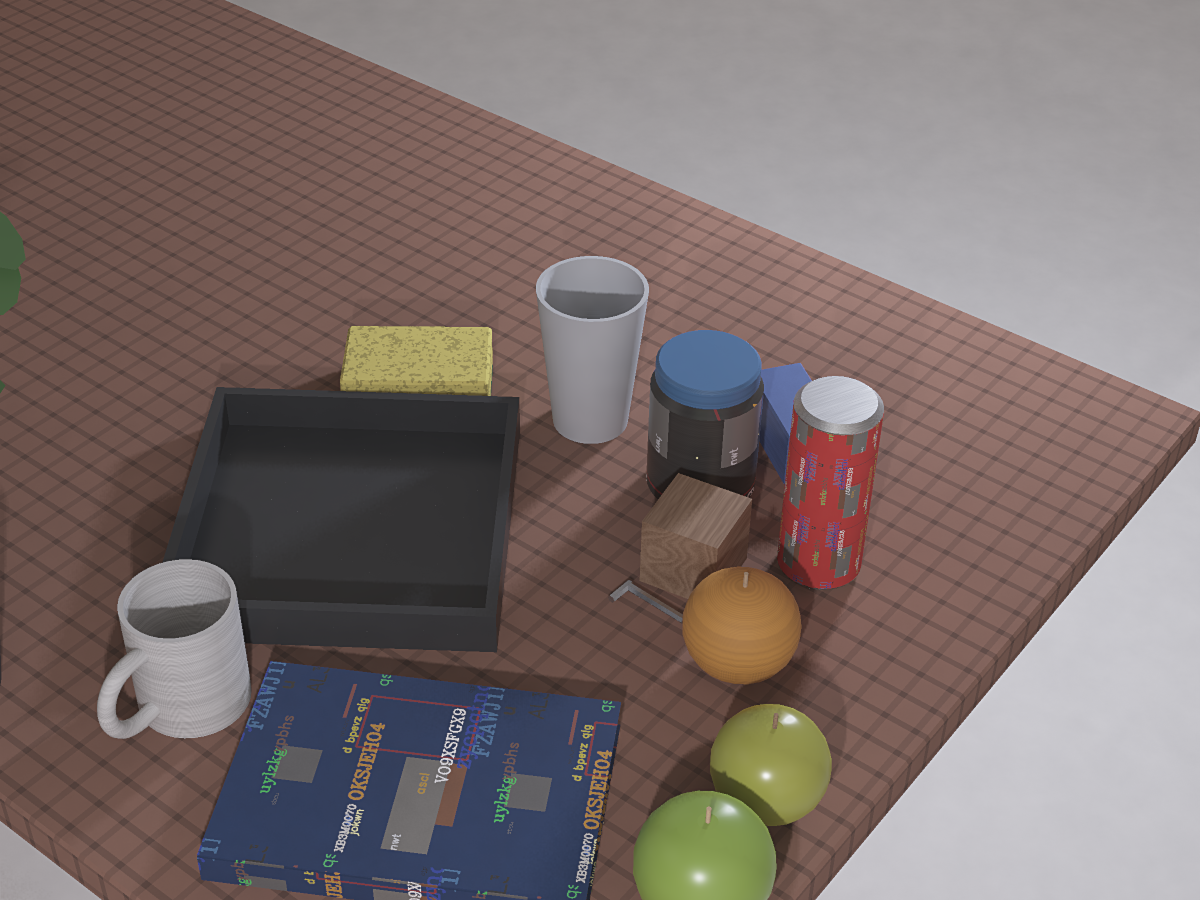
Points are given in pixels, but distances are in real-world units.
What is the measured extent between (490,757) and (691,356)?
0.293 m

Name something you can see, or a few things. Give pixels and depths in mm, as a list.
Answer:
- hex key [646,598]: 1139 mm
- block [693,535]: 1115 mm

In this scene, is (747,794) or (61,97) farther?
(61,97)

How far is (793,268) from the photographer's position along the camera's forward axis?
4.658 feet

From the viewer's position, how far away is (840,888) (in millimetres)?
1772

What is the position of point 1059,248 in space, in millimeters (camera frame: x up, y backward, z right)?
(285, -2611, 649)

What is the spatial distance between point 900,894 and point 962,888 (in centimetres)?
6.1

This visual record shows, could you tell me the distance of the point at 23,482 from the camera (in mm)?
1218

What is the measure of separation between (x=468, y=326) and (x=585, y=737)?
16.53 inches

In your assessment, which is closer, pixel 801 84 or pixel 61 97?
pixel 61 97

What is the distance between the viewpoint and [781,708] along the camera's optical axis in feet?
3.287

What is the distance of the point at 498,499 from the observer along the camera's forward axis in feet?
3.830

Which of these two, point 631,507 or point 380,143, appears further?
point 380,143

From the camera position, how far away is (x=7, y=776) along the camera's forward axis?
3.380 ft

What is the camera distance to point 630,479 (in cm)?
123.0

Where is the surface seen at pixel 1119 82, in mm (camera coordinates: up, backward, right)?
(592, -2977, 837)

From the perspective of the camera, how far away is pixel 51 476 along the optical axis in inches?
48.15

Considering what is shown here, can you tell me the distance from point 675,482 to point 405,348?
9.39 inches
